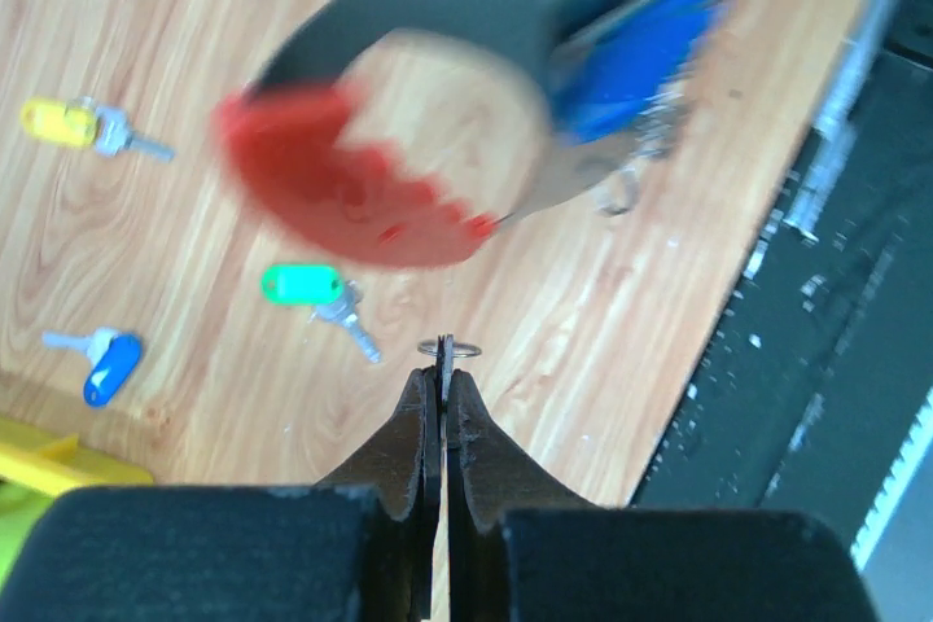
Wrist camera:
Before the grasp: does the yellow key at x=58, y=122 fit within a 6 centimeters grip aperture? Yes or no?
yes
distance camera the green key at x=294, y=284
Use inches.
12 inches
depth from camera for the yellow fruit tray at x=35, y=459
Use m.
0.28 meters
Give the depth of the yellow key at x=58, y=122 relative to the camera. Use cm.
32 centimeters
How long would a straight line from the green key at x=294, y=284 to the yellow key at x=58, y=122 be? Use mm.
169 millimeters
